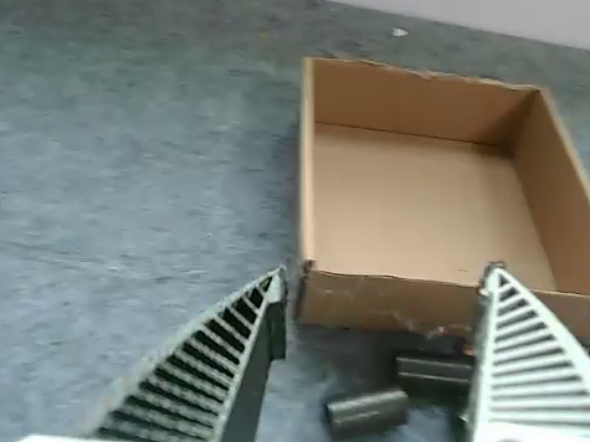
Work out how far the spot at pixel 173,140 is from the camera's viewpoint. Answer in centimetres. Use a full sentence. The camera is separated from the spot at pixel 173,140 by 34.5 centimetres.
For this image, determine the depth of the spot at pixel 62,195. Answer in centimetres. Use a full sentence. Relative to the camera, the spot at pixel 62,195 sits at a depth of 30.9 centimetres.
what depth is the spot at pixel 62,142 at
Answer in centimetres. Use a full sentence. Looking through the camera, the spot at pixel 62,142 is about 33.3 centimetres away.
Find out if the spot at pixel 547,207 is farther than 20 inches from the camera no
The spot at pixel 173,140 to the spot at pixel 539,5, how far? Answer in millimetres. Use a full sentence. The direct distance between the spot at pixel 173,140 and the spot at pixel 539,5 works out to 328 millimetres.
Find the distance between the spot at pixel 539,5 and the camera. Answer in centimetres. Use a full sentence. Seen from the camera, the spot at pixel 539,5 lies at a depth of 45.6 centimetres.
